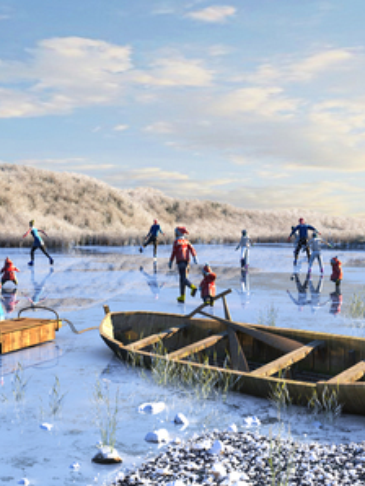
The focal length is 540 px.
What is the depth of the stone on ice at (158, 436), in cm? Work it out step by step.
Opposite edges: (144, 437), (169, 434)
True span ≈ 23.1 cm
Apparent span = sqrt((169 - 144)^2 + (437 - 434)^2) = 25 px
Depth = focal length * true span / apparent span = 540 * 23.1 / 25 = 499.0 cm
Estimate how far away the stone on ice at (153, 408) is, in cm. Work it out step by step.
Opposite edges: (137, 408), (165, 407)
True span ≈ 30.2 cm
Apparent span = sqrt((165 - 137)^2 + (408 - 407)^2) = 28 px
Depth = focal length * true span / apparent span = 540 * 30.2 / 28 = 582.4 cm
